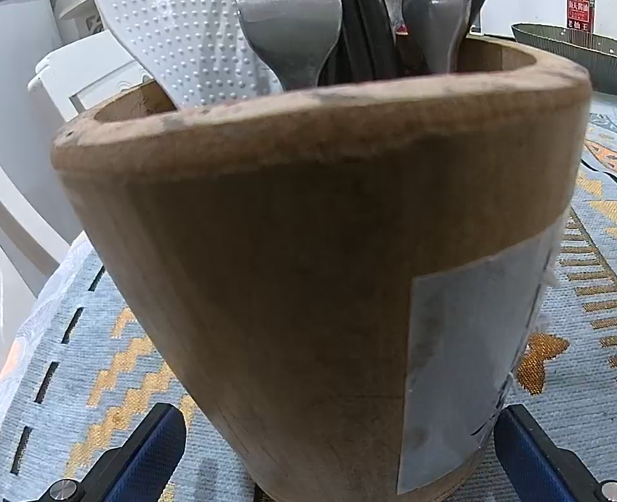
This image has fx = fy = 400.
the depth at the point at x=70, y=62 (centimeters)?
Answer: Approximately 36.0 cm.
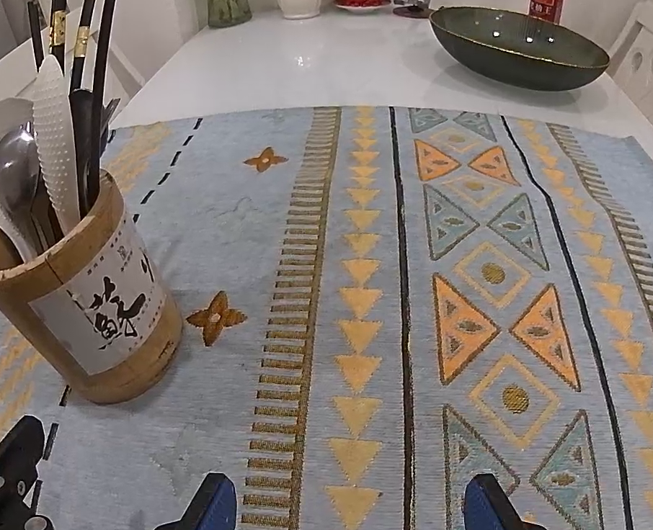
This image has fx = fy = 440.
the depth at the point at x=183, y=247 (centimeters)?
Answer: Approximately 34.4 cm.
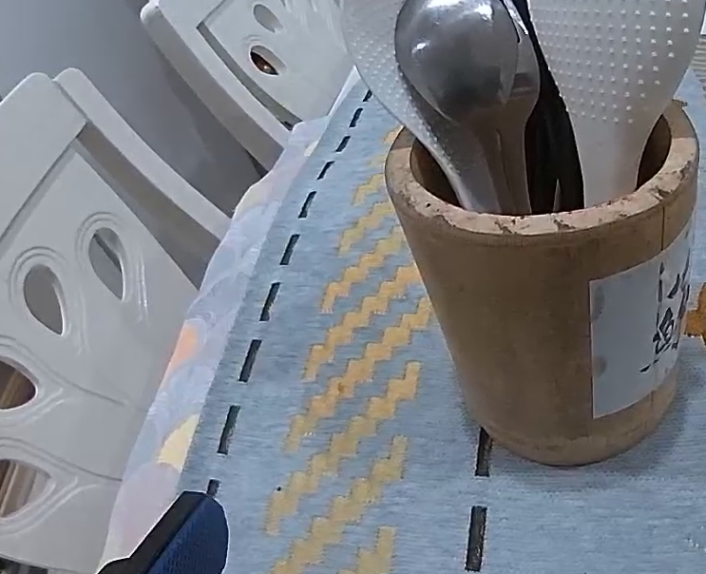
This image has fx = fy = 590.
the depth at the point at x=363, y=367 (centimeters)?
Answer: Approximately 27.6 cm.
